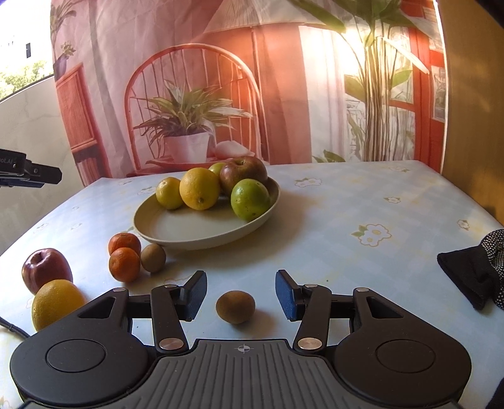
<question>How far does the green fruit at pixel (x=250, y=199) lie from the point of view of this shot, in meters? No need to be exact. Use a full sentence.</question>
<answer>Measured from the camera, the green fruit at pixel (x=250, y=199) is 0.26 m away.</answer>
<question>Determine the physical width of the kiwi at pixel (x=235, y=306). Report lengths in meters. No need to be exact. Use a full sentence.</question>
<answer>The true width of the kiwi at pixel (x=235, y=306) is 0.03 m.</answer>
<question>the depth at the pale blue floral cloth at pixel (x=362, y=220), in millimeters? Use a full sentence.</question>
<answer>Relative to the camera, the pale blue floral cloth at pixel (x=362, y=220) sits at a depth of 253 mm.</answer>
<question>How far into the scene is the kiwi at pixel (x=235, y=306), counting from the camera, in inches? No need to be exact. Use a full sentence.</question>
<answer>Seen from the camera, the kiwi at pixel (x=235, y=306) lies at a depth of 6 in.</answer>
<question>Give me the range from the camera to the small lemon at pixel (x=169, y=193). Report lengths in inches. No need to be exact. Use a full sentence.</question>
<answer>The small lemon at pixel (x=169, y=193) lies at roughly 13 in from the camera.</answer>
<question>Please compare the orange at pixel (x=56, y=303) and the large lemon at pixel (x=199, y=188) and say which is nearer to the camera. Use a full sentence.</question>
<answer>The orange at pixel (x=56, y=303) and the large lemon at pixel (x=199, y=188) differ in depth, and the closer of them is the orange.</answer>
